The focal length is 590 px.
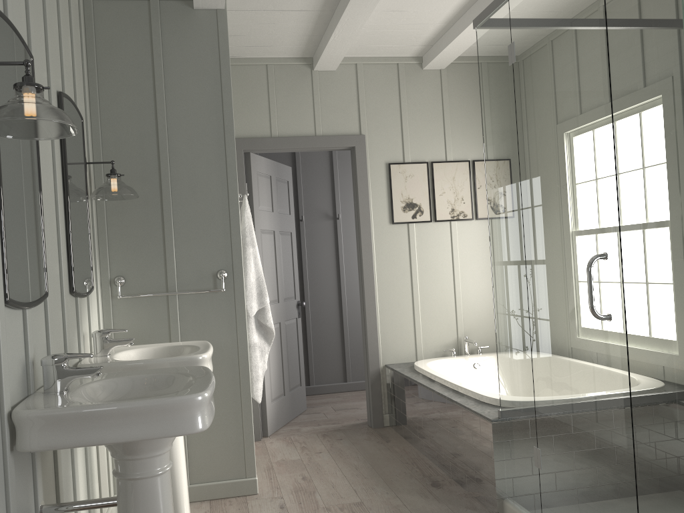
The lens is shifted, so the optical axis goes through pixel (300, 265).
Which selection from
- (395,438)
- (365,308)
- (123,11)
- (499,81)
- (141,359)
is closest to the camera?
(499,81)

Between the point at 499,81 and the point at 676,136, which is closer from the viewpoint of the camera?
the point at 676,136

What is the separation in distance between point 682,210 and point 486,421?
1.49 meters

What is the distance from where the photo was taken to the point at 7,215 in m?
1.67

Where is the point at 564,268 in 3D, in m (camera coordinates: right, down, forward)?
(0.99, 0.01, 2.23)

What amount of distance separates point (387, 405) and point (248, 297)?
1715 mm

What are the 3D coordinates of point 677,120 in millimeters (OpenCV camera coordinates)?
(1057, -407, 1655)

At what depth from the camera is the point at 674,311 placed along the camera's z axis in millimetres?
1711

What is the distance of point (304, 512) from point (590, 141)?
215 centimetres

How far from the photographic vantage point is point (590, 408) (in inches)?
83.5

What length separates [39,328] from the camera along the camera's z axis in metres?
1.96

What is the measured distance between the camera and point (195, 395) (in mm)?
1655

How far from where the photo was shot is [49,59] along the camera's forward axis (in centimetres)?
228

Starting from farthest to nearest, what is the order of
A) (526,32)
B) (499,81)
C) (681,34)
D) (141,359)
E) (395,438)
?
(395,438), (141,359), (499,81), (526,32), (681,34)

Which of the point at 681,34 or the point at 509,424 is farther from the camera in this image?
the point at 509,424

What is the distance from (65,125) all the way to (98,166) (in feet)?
5.22

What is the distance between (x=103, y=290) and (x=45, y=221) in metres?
1.12

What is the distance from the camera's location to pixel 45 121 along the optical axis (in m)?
1.62

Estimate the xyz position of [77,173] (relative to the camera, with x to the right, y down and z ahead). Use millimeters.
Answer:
(-996, -412, 2632)

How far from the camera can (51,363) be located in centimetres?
181

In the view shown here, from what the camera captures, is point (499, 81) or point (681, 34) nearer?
point (681, 34)

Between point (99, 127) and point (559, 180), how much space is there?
7.48 feet

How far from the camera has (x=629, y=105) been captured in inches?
72.3
